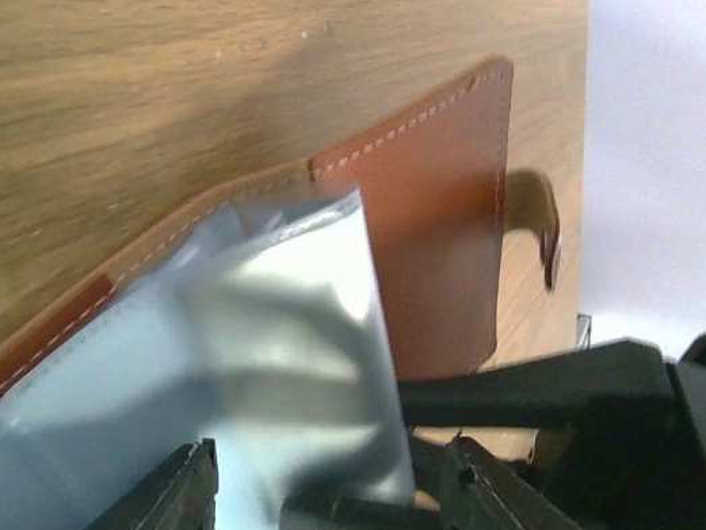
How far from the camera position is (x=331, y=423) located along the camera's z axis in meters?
0.107

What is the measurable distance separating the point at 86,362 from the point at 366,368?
52 mm

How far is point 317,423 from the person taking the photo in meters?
0.105

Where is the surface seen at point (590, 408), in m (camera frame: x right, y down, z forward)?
(0.051, 0.031, 0.117)

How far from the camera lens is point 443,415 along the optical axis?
0.407 ft

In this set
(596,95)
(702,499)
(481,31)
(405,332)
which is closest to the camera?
(702,499)

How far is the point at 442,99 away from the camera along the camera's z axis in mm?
185

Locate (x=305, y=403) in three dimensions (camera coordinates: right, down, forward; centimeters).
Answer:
(-0.9, 2.7, 10.2)

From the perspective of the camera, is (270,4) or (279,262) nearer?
(279,262)

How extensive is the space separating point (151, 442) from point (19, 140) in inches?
1.95

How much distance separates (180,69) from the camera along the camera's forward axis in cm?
9.3

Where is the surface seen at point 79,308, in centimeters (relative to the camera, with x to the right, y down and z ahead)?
(-4.1, 0.7, 7.7)

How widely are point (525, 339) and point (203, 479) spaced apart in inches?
11.40

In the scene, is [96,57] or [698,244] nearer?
[96,57]

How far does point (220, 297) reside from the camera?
0.086 m

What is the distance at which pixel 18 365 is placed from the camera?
0.228 ft

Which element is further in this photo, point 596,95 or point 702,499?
point 596,95

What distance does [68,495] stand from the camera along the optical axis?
7.2 cm

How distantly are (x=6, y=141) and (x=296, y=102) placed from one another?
66mm

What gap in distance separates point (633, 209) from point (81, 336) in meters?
0.540

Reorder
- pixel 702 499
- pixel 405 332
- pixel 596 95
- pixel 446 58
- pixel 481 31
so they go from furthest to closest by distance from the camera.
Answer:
pixel 596 95
pixel 481 31
pixel 446 58
pixel 405 332
pixel 702 499

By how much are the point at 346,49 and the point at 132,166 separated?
0.242ft

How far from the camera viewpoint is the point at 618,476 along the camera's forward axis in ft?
0.410
